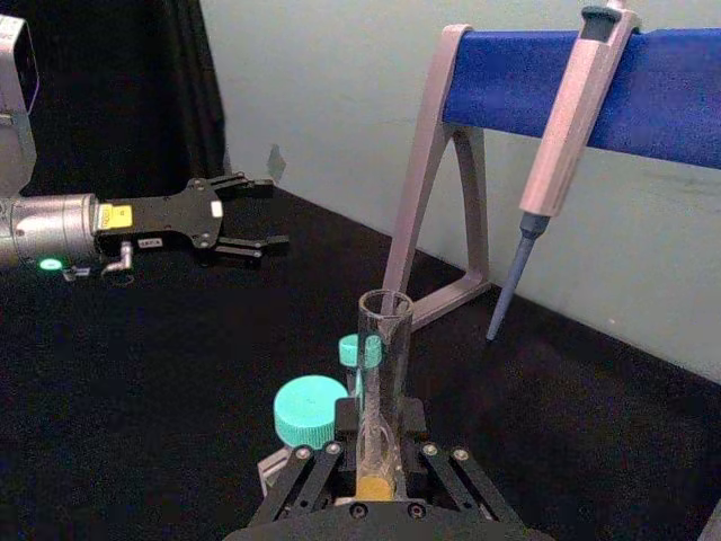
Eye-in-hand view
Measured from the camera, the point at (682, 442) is 12.7 in away.
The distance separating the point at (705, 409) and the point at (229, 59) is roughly 34.7 in.
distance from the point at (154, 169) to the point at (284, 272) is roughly 21.9 in
